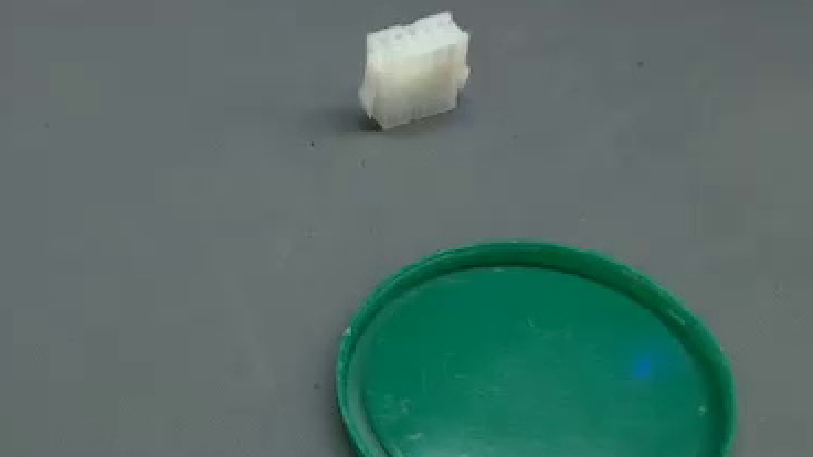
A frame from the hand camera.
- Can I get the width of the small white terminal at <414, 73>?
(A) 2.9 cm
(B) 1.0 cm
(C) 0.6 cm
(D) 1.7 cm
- (A) 2.9 cm
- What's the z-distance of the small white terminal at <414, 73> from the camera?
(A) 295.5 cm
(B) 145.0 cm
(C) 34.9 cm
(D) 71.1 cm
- (C) 34.9 cm
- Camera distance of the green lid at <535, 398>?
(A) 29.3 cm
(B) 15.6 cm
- (A) 29.3 cm
